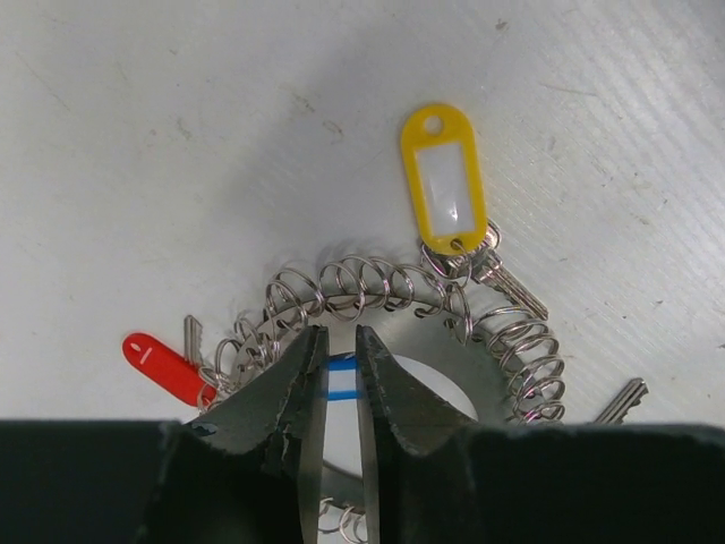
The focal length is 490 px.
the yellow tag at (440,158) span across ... 22 mm
